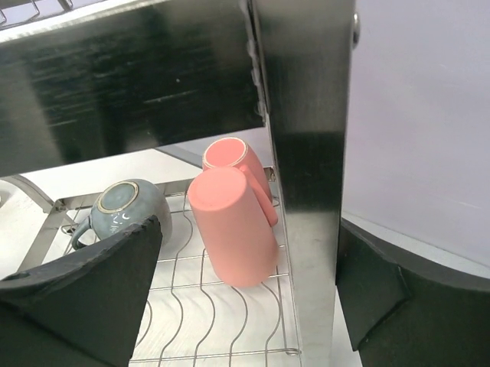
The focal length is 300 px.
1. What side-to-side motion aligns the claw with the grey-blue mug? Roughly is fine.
About 15 cm to the left, I think.
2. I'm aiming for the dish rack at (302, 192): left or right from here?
Right, judging by the image.
